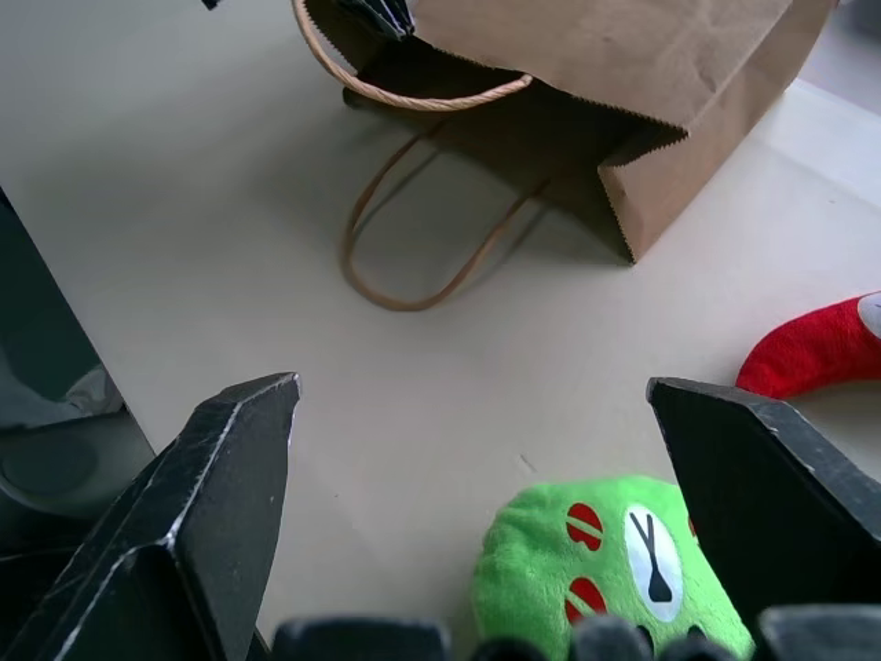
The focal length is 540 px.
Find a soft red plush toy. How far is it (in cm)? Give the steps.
Pixel: (828, 347)
Edge pixels: (803, 315), (819, 386)
Apparent size = √((819 − 803)² + (386 − 315)²) = 73 px
Physical size ≈ 2.8 cm
Depth = focal length × physical size ÷ apparent size = 540 × 2.8 ÷ 73 = 20.7 cm
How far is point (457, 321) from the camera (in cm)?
24.6
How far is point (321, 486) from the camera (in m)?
0.22
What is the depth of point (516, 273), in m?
0.25
